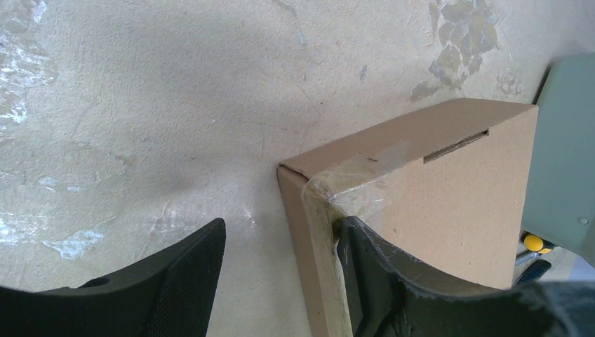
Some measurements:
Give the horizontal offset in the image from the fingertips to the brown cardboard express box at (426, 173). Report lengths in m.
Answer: 0.079 metres to the right
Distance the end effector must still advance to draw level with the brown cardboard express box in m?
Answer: 0.031 metres
